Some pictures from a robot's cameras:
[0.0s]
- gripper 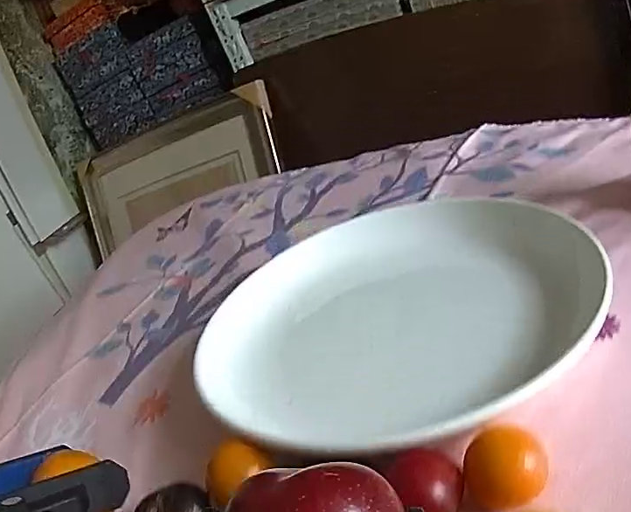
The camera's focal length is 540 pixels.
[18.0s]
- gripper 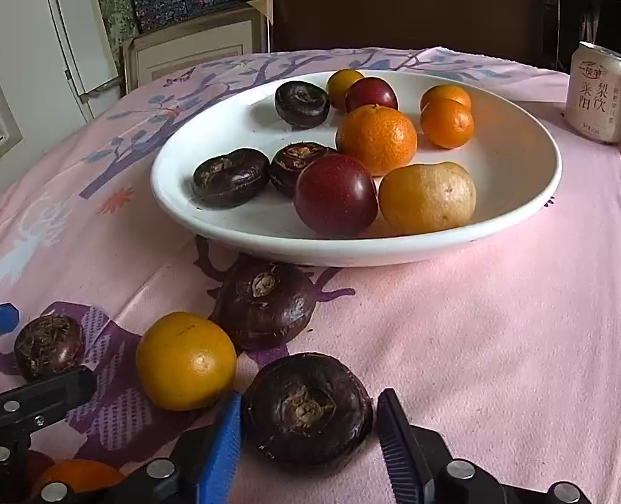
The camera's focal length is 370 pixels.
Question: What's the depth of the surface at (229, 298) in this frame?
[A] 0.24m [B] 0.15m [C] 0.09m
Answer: [B]

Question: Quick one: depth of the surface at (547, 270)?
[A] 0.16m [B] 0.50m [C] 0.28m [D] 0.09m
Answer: [A]

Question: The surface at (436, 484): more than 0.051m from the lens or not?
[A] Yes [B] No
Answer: [A]

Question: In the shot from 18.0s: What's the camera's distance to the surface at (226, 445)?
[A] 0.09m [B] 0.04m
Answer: [A]

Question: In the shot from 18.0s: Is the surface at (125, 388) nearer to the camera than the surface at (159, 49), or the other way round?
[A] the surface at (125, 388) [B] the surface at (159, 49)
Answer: [A]

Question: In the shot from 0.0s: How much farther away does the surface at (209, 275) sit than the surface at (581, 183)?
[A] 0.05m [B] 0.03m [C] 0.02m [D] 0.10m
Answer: [D]

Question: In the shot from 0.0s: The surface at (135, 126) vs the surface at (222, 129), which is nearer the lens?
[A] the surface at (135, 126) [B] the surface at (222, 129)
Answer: [B]

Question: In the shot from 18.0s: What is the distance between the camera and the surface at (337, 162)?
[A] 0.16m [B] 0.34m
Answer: [A]

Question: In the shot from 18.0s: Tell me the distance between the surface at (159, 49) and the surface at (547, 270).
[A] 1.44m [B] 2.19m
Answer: [A]

